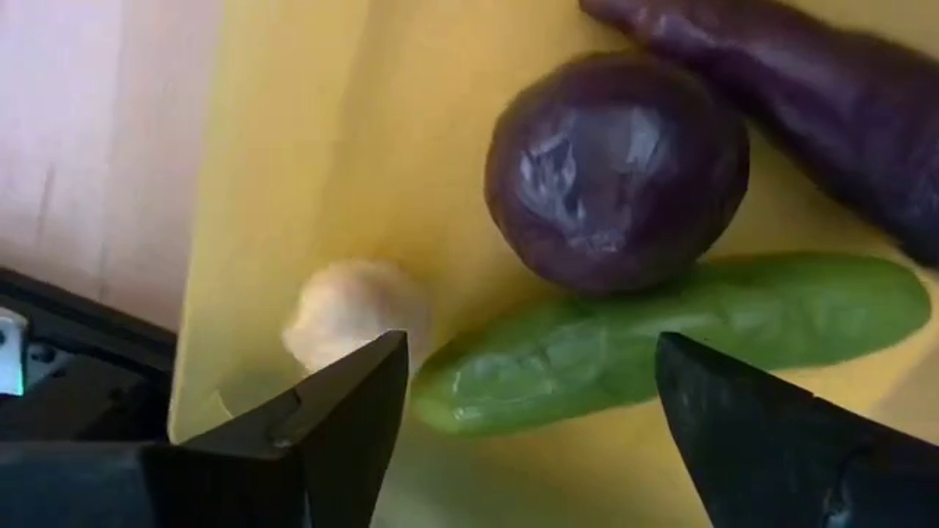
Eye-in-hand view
If the goal is to get the green cucumber farther from the photo's vertical midline, should I tap its right or left side? Answer: left
Which way in the image should the green cucumber be dragged so it ends up nearer the round purple eggplant located at (618, 163), left or right? Answer: left
Which is safer from a crop that removes the bottom part of the photo, the green cucumber or the long purple eggplant located at (832, 85)? Answer: the long purple eggplant
Splitting the image down the middle and listing items per half, on which half's list, left or right, does the long purple eggplant located at (832, 85) not appear? Answer: left
Would moving the gripper rightward in the image take it from the long purple eggplant located at (832, 85) toward the round purple eggplant located at (618, 163)? Answer: no
